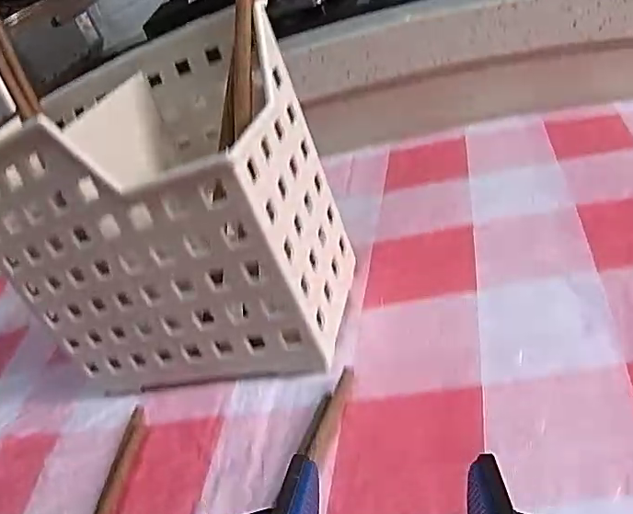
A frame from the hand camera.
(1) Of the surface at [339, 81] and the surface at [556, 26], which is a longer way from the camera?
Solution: the surface at [339, 81]
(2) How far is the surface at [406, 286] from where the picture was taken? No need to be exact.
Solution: ~0.28 meters
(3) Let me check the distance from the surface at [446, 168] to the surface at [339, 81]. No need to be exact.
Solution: ~0.10 meters
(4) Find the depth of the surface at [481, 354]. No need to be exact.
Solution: ~0.22 meters
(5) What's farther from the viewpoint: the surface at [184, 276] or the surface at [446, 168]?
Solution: the surface at [446, 168]
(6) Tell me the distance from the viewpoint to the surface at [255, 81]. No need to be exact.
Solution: ~0.23 meters
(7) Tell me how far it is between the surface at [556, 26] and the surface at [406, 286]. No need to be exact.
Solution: ~0.21 meters
